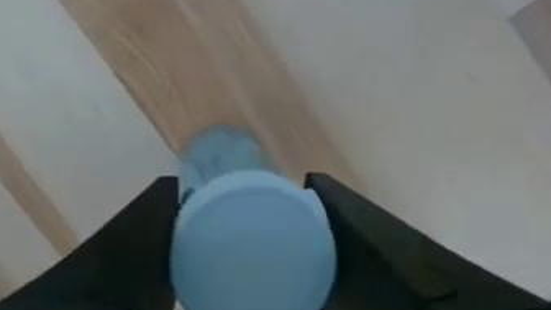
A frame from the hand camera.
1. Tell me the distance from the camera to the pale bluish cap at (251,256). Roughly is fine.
About 84 millimetres
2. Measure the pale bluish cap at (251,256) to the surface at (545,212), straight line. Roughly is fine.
About 108 millimetres
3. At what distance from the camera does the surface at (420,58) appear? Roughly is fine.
About 146 millimetres
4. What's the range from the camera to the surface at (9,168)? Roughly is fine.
About 140 millimetres
